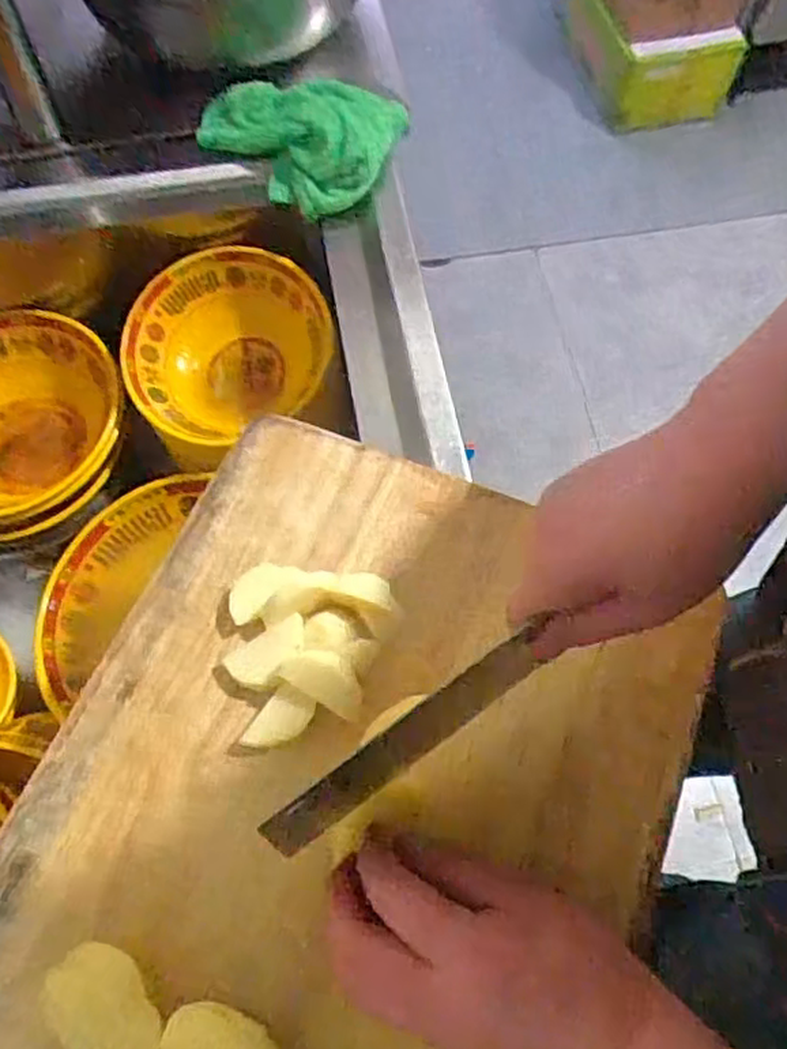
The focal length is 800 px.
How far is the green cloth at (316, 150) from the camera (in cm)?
64.8
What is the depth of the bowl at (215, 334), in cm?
67.7
